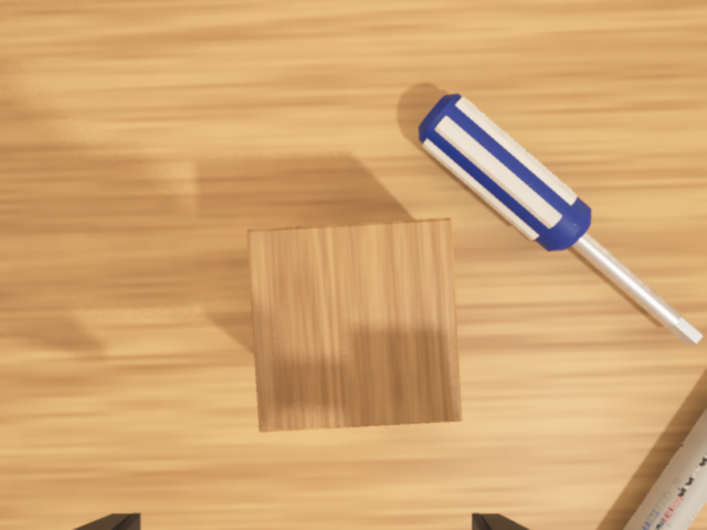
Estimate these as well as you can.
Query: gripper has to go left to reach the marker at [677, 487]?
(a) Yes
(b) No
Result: (b)
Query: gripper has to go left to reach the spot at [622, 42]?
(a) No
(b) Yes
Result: (a)
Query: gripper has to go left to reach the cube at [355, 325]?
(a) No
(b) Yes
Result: (a)
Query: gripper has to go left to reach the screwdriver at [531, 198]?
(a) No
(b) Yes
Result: (a)
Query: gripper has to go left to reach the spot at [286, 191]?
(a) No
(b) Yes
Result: (b)
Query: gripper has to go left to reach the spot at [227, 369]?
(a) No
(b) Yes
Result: (b)
